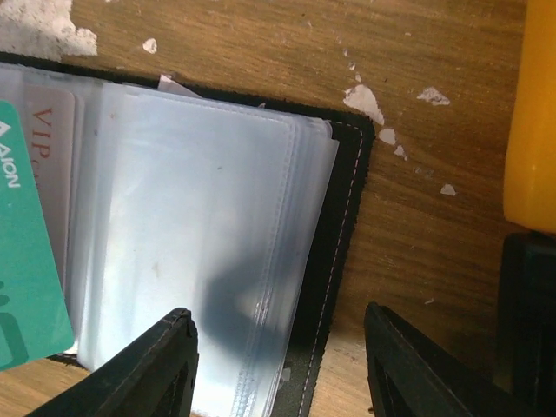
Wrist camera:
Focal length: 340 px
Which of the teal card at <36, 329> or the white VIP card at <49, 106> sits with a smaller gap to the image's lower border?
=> the teal card
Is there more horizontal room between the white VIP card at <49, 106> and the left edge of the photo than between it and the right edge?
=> no
